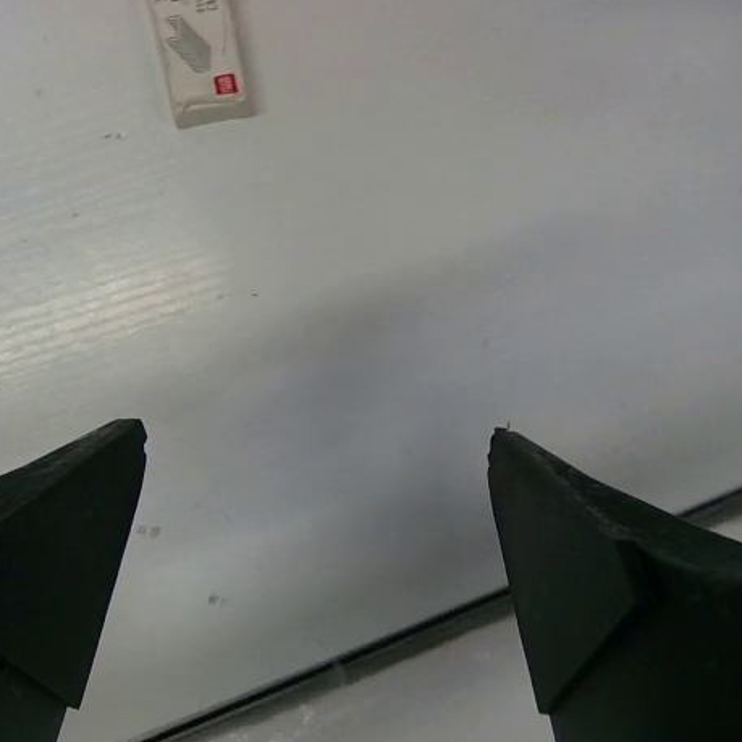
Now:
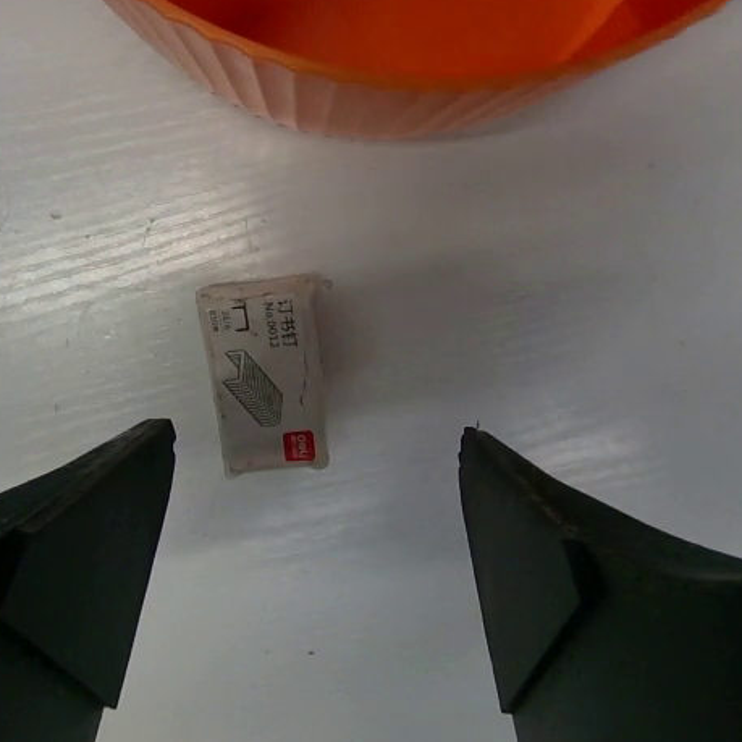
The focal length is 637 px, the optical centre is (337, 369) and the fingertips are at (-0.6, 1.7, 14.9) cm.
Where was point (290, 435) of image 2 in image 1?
[218, 78]
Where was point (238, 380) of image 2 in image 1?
[176, 38]
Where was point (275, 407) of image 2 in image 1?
[205, 57]
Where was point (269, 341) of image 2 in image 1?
[196, 8]
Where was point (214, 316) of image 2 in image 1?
out of view
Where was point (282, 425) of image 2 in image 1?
[211, 71]
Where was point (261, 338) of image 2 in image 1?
[190, 5]
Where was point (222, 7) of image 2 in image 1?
out of view
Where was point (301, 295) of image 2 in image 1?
out of view
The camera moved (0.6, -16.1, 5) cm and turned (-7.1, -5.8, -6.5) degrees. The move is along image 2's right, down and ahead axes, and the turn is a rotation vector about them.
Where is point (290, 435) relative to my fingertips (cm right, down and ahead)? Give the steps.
In image 1: (218, 78)
Lens distortion: small
Without the rotation = (218, 78) rotated by (7.1, 5.8, 6.5) degrees = (318, -28)
Parallax in y = -28 - 435 = -463 px
Pixels from centre = -28 - 369 = -397 px
Depth = (focal length * move down - pixels from centre * move ahead) / parallax = (637 * (-16.1) - (-397) * 5) / (-463) = (-10255.7 - (-1985)) / (-463) = -8270.7 / (-463) = 17.9 cm
Right of the camera = (x - centre x) * depth / focal length = (290 - 337) * 17.9 / 637 = -1.3 cm
Down from the camera = (y - centre y) * depth / focal length = (435 - 369) * 17.9 / 637 = 1.9 cm
Offset = (right, down, depth) - fingertips = (-1.3, 1.9, 17.9) - (-0.6, 1.7, 14.9) = (-0.7, 0.2, 3.0) cm
Between the fingers? no
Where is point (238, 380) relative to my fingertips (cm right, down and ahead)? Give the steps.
In image 1: (176, 38)
Lens distortion: small
Without the rotation = (176, 38) rotated by (7.1, 5.8, 6.5) degrees = (278, -76)
Parallax in y = -76 - 380 = -456 px
Pixels from centre = -76 - 369 = -445 px
Depth = (focal length * move down - pixels from centre * move ahead) / parallax = (637 * (-16.1) - (-445) * 5) / (-456) = (-10255.7 - (-2225)) / (-456) = -8030.7 / (-456) = 17.6 cm
Right of the camera = (x - centre x) * depth / focal length = (238 - 337) * 17.6 / 637 = -2.7 cm
Down from the camera = (y - centre y) * depth / focal length = (380 - 369) * 17.6 / 637 = 0.3 cm
Offset = (right, down, depth) - fingertips = (-2.7, 0.3, 17.6) - (-0.6, 1.7, 14.9) = (-2.1, -1.4, 2.7) cm
Between the fingers? no
